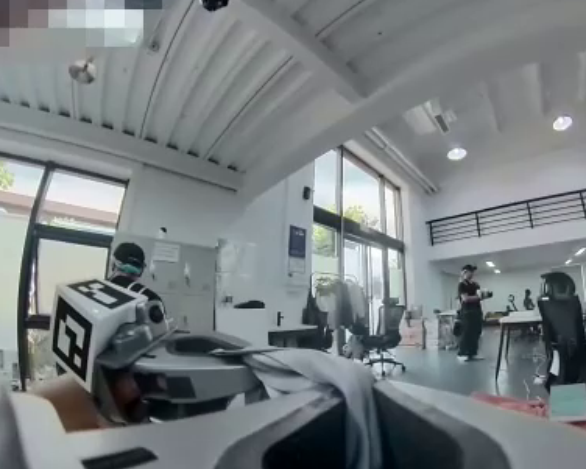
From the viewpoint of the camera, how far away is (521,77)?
3245 mm

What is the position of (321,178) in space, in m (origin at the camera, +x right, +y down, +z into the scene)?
(0.540, -1.121, 4.665)

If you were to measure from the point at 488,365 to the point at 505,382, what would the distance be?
88.0 cm

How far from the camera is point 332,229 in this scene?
14.744ft

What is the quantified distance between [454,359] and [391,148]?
4.886 m

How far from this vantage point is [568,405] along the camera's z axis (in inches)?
13.17

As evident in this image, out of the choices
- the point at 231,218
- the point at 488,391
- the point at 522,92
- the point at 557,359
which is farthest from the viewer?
the point at 522,92

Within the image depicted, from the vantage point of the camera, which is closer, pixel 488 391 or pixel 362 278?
pixel 488 391

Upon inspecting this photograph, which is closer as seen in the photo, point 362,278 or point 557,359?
point 557,359

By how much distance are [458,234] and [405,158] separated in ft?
9.072

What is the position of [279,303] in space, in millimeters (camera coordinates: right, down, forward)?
(-201, 908, 3131)

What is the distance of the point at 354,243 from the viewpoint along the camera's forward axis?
4879 mm

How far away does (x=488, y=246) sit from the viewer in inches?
191.05

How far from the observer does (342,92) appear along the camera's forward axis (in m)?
1.508

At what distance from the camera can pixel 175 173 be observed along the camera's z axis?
267.6 cm

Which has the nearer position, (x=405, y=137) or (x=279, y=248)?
(x=279, y=248)

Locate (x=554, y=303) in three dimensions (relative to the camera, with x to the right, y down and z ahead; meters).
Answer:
(1.550, 0.386, 0.803)

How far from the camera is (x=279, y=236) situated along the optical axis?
3.359 meters

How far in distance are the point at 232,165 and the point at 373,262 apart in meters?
3.655

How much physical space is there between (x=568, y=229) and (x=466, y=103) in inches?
164.19

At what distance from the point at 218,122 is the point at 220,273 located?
4.612 ft

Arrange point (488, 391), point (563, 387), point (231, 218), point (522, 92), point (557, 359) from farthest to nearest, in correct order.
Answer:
point (522, 92)
point (231, 218)
point (488, 391)
point (557, 359)
point (563, 387)

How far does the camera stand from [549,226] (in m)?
3.601
